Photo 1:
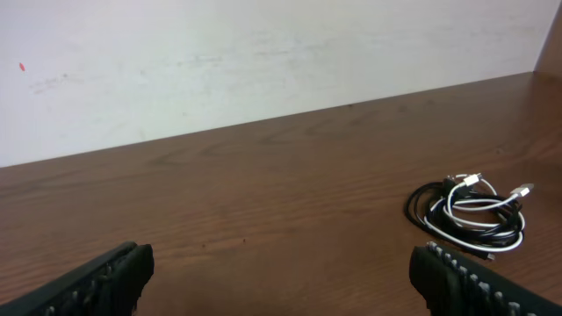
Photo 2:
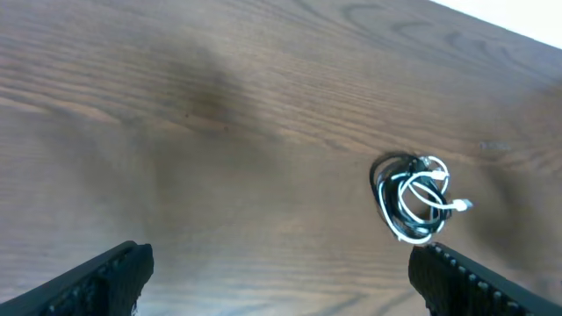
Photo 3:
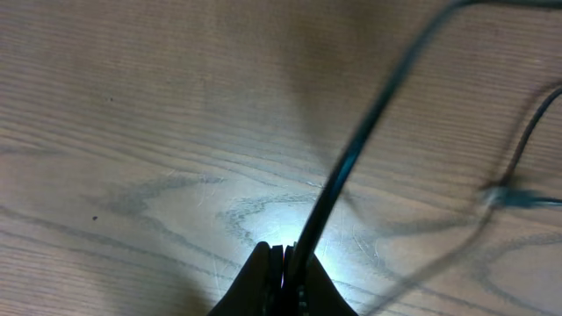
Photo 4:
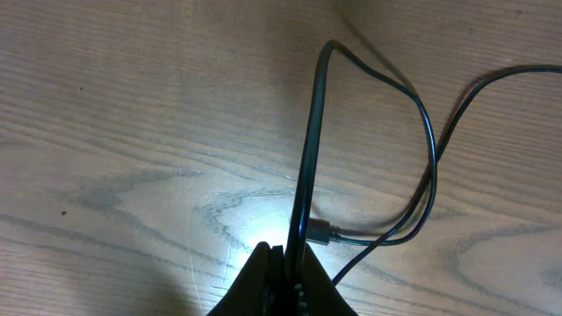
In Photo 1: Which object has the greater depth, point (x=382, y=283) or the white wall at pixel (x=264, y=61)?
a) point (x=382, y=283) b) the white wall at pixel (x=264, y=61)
b) the white wall at pixel (x=264, y=61)
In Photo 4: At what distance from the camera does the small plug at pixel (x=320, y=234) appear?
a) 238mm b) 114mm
a) 238mm
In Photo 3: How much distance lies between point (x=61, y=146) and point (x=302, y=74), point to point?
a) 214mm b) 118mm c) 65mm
a) 214mm
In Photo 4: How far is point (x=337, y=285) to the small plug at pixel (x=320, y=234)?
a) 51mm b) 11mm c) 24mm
a) 51mm
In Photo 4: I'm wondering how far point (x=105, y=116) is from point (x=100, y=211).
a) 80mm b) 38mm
a) 80mm
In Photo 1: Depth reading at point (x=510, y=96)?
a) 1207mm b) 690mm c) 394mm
b) 690mm
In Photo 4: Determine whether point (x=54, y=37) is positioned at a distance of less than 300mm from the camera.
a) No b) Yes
b) Yes
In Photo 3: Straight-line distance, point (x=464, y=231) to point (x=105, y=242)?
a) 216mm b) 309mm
b) 309mm
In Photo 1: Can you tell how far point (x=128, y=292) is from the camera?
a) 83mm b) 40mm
a) 83mm
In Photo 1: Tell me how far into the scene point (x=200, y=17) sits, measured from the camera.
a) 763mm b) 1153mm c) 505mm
c) 505mm
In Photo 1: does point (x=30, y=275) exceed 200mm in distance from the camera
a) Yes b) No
a) Yes
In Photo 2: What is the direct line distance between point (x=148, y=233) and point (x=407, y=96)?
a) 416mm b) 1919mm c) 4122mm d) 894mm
a) 416mm
